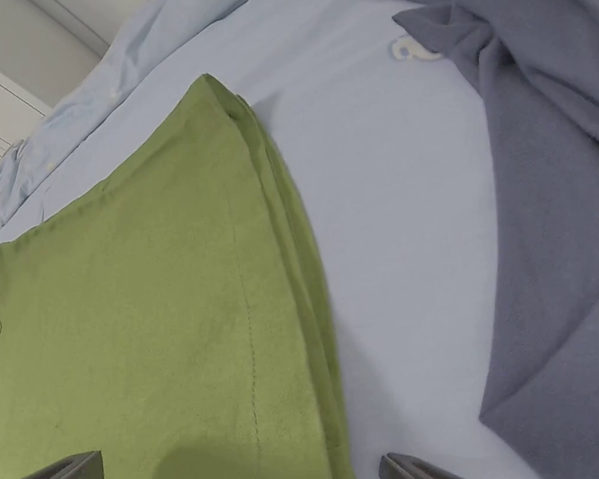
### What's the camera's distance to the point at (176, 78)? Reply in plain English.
Looking through the camera, the point at (176, 78) is about 35.7 centimeters away.

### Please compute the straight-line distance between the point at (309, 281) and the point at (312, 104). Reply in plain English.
From the point at (309, 281) to the point at (312, 104) it is 12.1 centimeters.

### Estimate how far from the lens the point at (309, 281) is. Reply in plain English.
Measured from the camera, the point at (309, 281) is 12.4 centimeters away.

